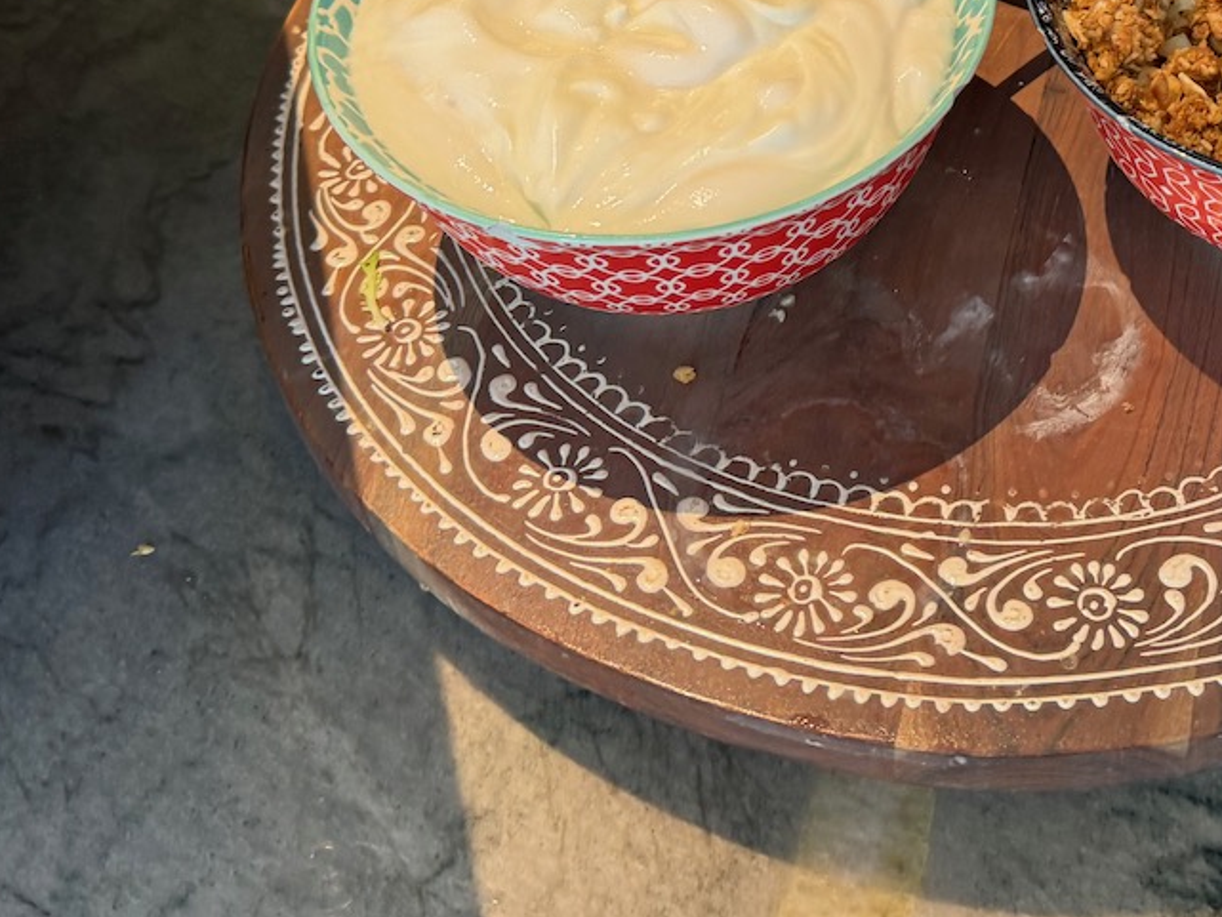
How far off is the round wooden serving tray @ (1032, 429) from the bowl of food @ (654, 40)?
Approx. 127mm
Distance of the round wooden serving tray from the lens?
Approx. 639mm
